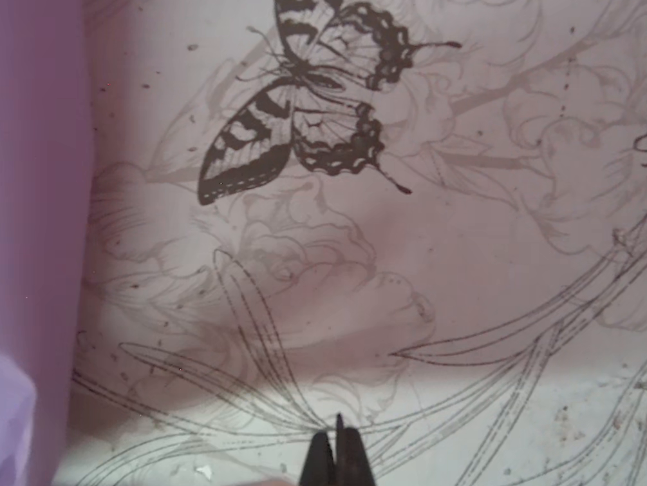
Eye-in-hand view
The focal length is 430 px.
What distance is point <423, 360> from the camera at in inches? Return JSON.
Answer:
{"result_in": 5.4}
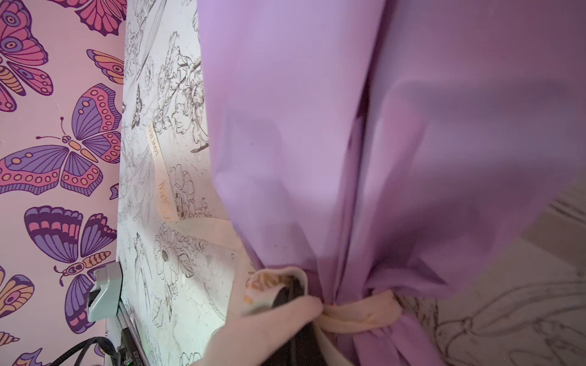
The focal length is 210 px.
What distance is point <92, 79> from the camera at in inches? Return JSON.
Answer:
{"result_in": 20.0}
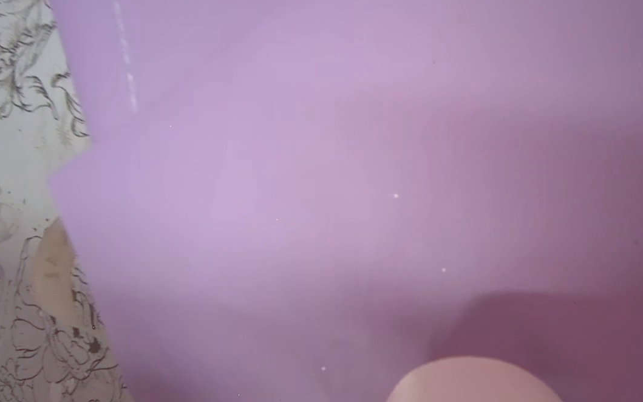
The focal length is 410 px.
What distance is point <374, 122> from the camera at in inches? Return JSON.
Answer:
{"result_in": 3.3}
